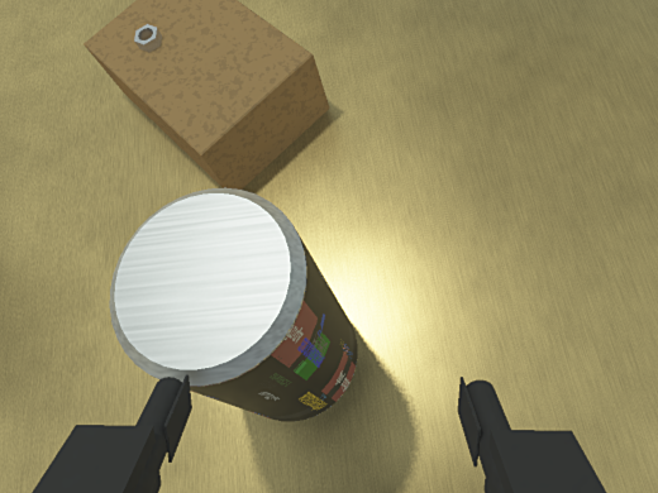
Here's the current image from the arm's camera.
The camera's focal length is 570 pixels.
is the box at column 213, row 76 behind the can at column 233, row 306 depth-wise

Yes.

how far away is the spot at pixel column 9, row 220 from the can at column 233, row 306
[centimeters] Digits only.

25.3

Give the depth of the nut at column 144, row 36 relative to the camera. [centimeters] Digits only.

32.0

how far is it the spot at pixel column 19, row 135 to the box at column 213, row 76
[centimeters] Digits only.

16.7

